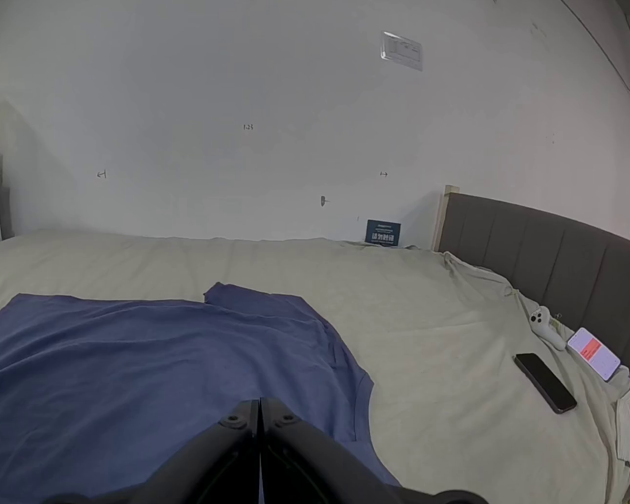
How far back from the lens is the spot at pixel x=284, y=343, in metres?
0.39 metres
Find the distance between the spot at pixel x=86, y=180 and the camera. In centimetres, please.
90 centimetres
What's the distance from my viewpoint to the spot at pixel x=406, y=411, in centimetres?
30 centimetres
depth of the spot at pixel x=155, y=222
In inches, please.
40 inches
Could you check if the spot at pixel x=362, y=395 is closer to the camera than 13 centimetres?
No
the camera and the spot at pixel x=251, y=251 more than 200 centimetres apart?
No
